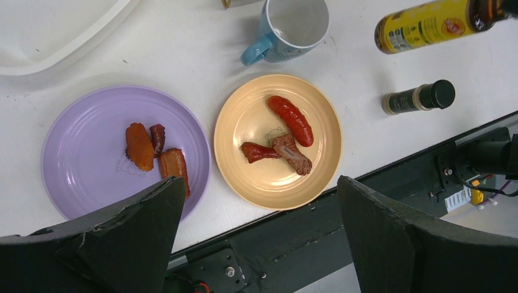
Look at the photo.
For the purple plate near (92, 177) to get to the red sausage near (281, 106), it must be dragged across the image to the right.
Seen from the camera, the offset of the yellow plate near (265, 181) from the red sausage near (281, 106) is 2 cm left, 11 cm down and 1 cm forward.
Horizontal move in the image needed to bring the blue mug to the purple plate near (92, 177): left.
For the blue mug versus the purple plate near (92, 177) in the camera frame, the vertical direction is up.
